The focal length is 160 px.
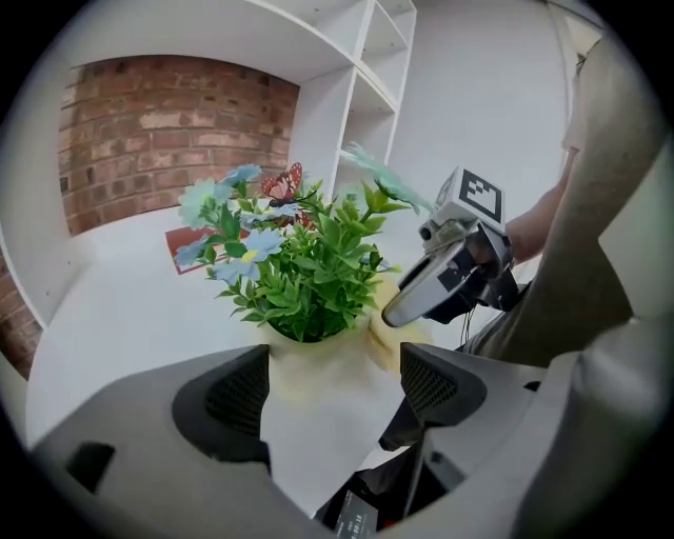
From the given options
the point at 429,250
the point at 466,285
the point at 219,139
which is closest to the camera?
the point at 466,285

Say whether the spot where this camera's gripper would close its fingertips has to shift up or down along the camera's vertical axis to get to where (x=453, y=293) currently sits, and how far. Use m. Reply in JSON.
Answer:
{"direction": "up", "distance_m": 0.030}

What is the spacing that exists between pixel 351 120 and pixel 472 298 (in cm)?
80.1

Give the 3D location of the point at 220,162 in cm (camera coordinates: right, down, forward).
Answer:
(-38.6, -34.6, 39.2)

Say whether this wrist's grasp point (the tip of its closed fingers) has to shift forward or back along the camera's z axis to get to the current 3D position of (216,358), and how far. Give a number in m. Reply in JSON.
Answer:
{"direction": "back", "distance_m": 0.056}

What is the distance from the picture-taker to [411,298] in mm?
136

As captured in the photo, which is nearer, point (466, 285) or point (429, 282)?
point (429, 282)

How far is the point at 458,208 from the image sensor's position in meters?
0.125

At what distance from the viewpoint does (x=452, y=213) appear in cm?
13.7

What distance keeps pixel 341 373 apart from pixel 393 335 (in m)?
0.071

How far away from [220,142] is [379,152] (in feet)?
1.869

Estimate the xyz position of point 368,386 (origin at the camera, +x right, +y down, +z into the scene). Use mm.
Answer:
(31, 127, 145)

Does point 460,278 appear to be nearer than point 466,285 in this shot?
Yes

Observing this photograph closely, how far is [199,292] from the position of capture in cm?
20.4

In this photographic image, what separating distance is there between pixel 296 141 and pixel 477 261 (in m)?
0.595

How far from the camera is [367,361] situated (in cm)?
16.9

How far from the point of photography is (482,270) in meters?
0.138

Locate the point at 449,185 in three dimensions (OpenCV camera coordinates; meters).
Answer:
(0.126, -0.094, 0.149)

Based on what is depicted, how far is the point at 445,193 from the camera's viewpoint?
151 millimetres

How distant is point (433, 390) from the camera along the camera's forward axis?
51mm

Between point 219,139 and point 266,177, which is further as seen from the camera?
point 266,177

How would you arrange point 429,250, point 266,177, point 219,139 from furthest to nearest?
point 266,177 → point 219,139 → point 429,250

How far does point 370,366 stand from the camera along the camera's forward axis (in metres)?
0.165

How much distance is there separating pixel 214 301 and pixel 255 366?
0.199 metres

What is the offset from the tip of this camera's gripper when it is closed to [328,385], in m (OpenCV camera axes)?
(-0.019, 0.067, 0.030)

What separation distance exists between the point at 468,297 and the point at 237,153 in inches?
27.82

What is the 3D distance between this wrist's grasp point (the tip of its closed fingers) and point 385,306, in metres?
0.059
